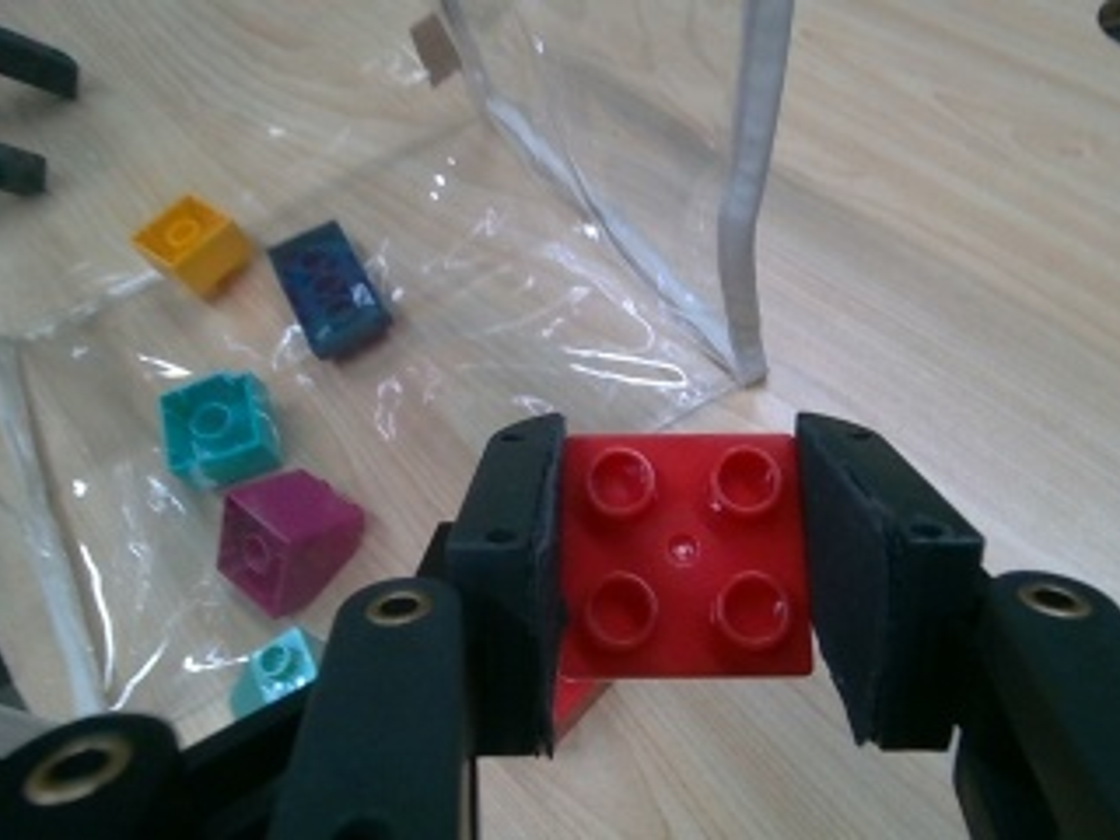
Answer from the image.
I need the actual distance from the teal brick at 218,428 to the red four-stud brick at 684,561, not the on-screen one. Use inches.
Answer:
8.9 in
the magenta brick at 285,537 how wide
Use inches.
Answer:
1.6 in
Let's figure out how wide the dark blue brick at 330,292 is. Use inches.
Answer:
1.2 in
I'm curious how wide the orange brick at 190,243 is. Use inches.
Answer:
1.5 in
